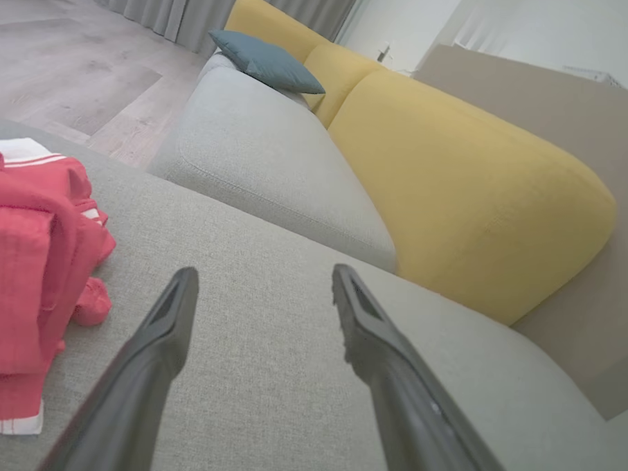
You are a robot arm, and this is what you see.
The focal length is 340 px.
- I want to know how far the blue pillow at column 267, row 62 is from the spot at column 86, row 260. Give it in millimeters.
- ~1632 millimeters
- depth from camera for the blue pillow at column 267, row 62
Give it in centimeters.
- ~156.8 centimeters
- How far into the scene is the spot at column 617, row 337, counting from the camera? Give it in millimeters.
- ~727 millimeters
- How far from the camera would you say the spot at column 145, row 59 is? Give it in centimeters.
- ~216.0 centimeters
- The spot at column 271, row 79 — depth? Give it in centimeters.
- ~155.9 centimeters
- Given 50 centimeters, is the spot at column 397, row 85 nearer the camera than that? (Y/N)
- N
